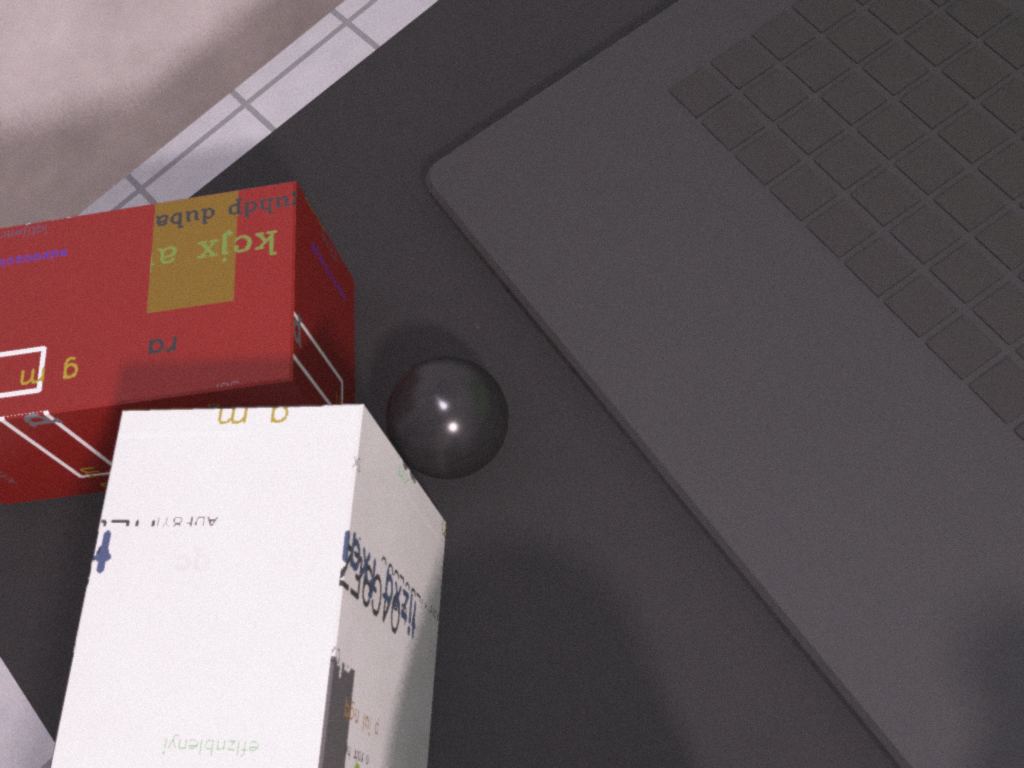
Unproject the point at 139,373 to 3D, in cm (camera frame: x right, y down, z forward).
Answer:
(-11.2, -0.3, 36.3)

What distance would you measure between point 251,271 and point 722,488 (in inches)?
6.31

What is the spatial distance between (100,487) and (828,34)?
1.004ft

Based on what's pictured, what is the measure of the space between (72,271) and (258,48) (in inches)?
17.92

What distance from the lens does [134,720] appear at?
0.28 meters

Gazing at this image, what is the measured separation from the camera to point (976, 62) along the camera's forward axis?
0.42 metres

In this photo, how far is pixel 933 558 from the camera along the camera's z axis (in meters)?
0.35

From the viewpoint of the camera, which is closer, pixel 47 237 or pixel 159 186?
pixel 47 237

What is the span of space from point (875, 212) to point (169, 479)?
0.24 meters

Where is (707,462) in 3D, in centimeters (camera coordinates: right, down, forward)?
(6.1, 2.5, 37.7)

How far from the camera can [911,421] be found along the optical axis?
0.37m

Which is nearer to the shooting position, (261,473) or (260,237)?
(261,473)

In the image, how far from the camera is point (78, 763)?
281mm

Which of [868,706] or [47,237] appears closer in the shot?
[868,706]

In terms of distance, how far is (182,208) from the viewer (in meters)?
0.39

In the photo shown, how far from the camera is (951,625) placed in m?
0.34

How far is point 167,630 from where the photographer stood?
0.957 feet
